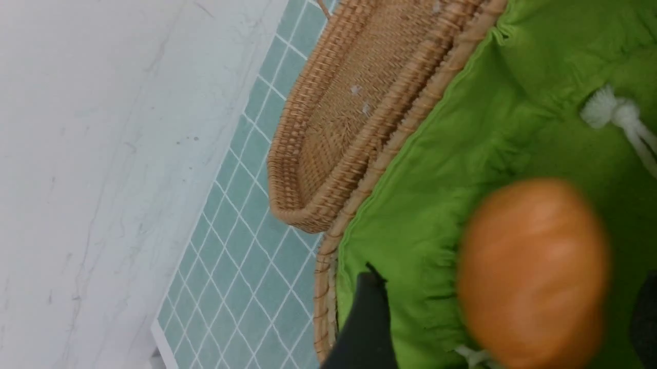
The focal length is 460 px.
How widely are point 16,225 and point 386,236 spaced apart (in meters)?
0.44

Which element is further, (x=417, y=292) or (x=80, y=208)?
(x=80, y=208)

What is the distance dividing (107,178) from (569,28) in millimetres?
480

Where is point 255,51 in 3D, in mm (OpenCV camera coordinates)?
(-86, -156, 521)

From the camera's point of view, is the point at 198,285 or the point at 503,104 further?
the point at 198,285

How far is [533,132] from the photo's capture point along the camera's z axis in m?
0.22

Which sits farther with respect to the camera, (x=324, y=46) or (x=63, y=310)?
(x=63, y=310)

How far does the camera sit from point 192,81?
50.2 cm

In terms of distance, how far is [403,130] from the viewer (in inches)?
8.13

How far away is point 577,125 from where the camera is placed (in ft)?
0.69

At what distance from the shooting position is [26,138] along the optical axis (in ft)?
1.47

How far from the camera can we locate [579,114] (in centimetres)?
21.0

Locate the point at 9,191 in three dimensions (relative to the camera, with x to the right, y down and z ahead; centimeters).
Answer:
(-32.4, 0.2, 46.8)

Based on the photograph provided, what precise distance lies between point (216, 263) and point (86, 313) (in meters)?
0.21

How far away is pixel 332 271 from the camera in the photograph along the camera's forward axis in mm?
235

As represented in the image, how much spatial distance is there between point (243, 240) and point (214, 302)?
0.09m

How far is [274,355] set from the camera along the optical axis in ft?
1.50
